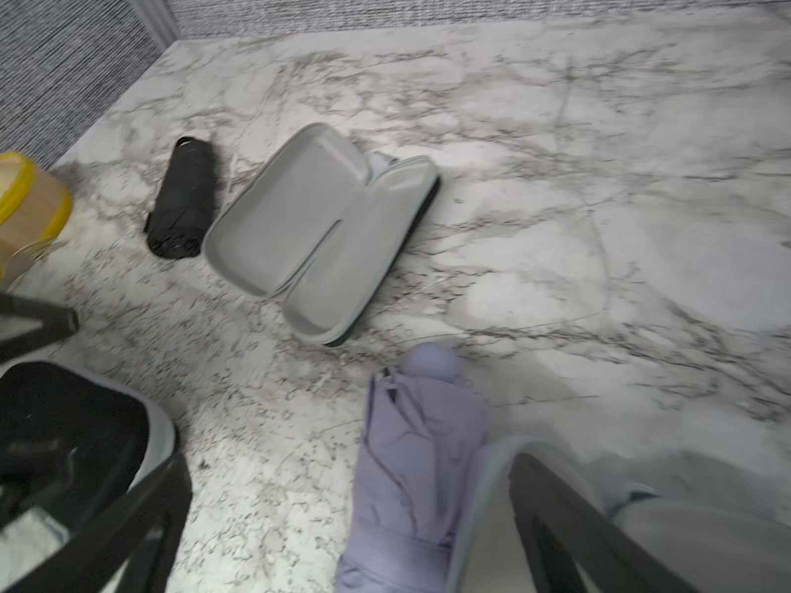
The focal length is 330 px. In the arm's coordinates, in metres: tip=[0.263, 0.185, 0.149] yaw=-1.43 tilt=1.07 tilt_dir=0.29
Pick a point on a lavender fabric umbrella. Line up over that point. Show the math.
Lavender fabric umbrella: at (425, 416)
Going straight down, the gripper lands at: (399, 498)
Error right in the image: about 0.017 m
Error up in the image: about 0.038 m
Image right, in the arm's axes = (cos(yaw), sin(yaw)) = (cos(-1.43), sin(-1.43)) = (0.140, -0.990)
Image up, in the arm's axes = (-sin(yaw), cos(yaw)) = (0.990, 0.140)
Move = error right * image right + error up * image up = 0.017 * (0.140, -0.990) + 0.038 * (0.990, 0.140) = (0.040, -0.012) m
New position = tip + move = (0.263, 0.185) + (0.040, -0.012) = (0.303, 0.173) m
Distance to move = sqrt(0.040^2 + (-0.012)^2) = 0.042 m
Lined up already (within 0.02 m)? 0.042 >= 0.02, so no
